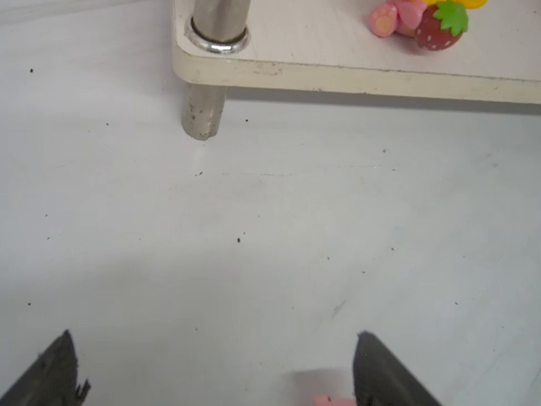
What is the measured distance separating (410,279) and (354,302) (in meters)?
0.036

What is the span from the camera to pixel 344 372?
0.183 metres

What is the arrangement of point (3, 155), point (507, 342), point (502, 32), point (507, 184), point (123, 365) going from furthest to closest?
point (507, 184) > point (502, 32) > point (507, 342) > point (3, 155) > point (123, 365)

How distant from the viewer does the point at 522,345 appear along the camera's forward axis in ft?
0.709

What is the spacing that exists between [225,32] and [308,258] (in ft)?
0.369

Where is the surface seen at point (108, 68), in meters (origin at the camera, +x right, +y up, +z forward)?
(-0.105, 0.081, 0.223)

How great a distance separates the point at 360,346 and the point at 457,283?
0.465 feet

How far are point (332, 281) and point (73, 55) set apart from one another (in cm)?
20.1

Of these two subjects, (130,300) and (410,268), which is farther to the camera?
(410,268)

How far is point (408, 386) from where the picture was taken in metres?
0.085

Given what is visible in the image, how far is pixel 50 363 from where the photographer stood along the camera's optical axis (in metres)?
0.081

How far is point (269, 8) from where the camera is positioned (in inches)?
7.35

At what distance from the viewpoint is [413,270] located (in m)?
0.218

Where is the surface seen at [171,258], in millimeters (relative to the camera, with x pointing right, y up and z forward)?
(-49, -24, 181)

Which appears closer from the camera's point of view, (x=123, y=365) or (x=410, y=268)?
(x=123, y=365)

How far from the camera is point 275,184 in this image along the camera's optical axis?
21.8 centimetres

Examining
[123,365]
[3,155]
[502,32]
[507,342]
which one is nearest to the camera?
[123,365]

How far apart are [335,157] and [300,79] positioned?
2.83 inches

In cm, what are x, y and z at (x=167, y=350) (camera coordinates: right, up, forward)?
(-4.5, -5.7, 16.3)

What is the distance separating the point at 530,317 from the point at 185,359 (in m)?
0.179

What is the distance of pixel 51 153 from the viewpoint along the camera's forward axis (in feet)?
0.610

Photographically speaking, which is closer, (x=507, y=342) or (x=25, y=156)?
(x=25, y=156)

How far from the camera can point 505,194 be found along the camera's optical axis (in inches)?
10.49
